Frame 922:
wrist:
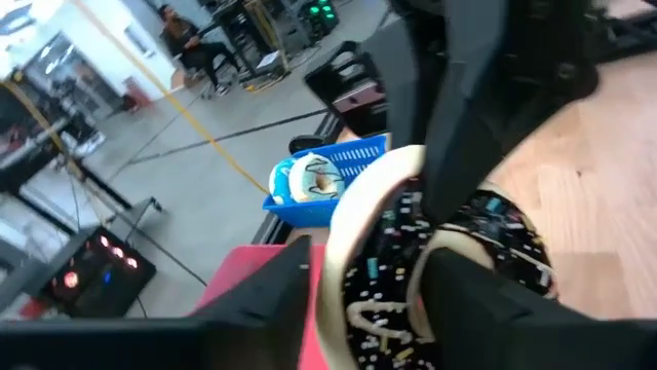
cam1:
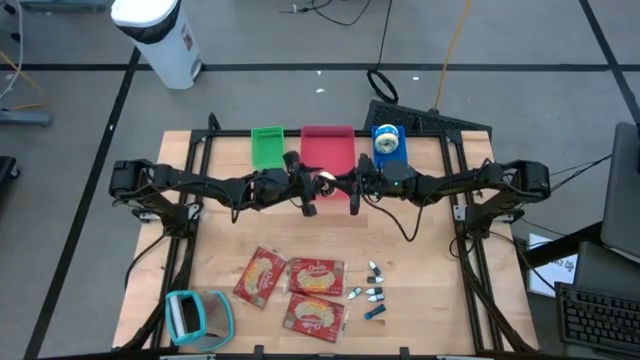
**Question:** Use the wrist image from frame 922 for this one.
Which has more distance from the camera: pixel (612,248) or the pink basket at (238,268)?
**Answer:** It's the pink basket at (238,268).

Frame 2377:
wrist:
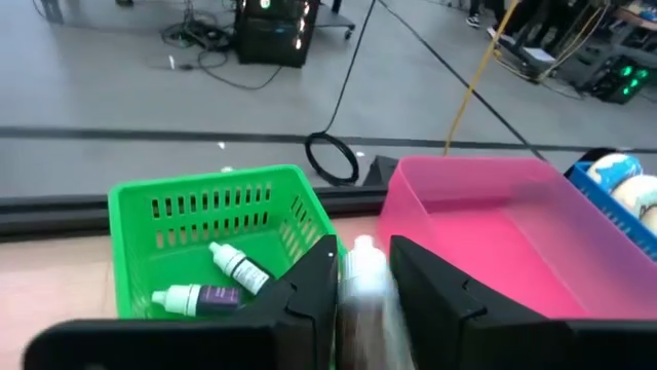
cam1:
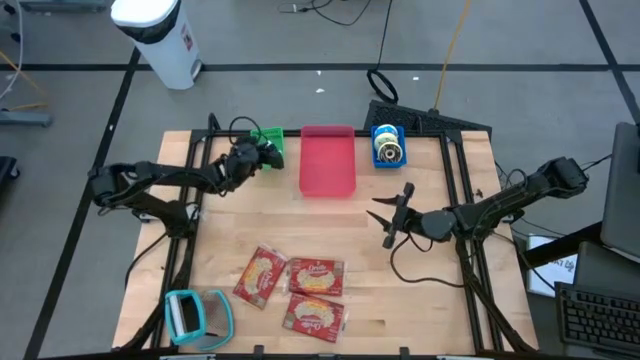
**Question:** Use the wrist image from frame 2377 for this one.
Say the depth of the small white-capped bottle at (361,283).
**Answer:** It's roughly 0.087 meters from the lens.

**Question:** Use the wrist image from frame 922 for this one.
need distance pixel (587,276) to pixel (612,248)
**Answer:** Around 0.033 meters.

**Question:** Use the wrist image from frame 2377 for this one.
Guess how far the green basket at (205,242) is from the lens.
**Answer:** Close to 0.230 meters.

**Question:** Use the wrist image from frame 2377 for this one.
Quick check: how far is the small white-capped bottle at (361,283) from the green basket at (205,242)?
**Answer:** About 0.172 meters apart.

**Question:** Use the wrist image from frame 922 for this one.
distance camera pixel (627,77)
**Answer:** Estimated at 0.379 meters.

